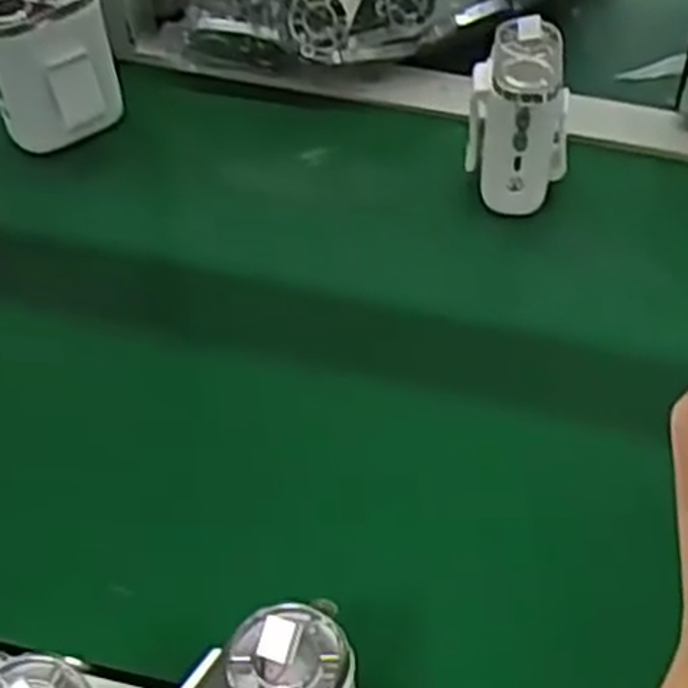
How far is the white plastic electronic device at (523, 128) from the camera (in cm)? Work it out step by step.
Endpoints: (520, 16), (517, 216)
Real span ≈ 11.2 cm
Apparent span = √((520 − 517)² + (216 − 16)²) = 200 px
Focal length ≈ 1030 px
Depth = focal length × real span ÷ apparent span = 1030 × 11.2 ÷ 200 = 57.7 cm
